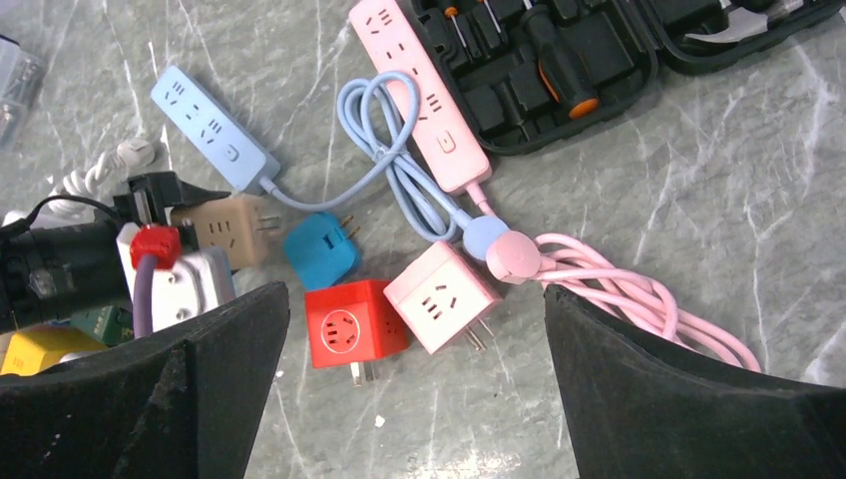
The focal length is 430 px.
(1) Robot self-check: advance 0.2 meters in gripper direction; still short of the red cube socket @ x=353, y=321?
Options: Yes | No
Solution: No
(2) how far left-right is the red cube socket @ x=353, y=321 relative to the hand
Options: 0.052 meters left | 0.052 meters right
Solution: 0.052 meters left
